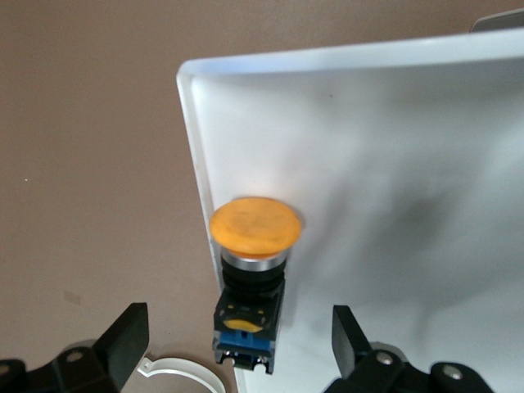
Seen from the gripper's frame, the fingertips reach the orange-yellow cap located at (254, 227) by moving 0.6 cm to the right, 5.0 cm up and 2.2 cm back.
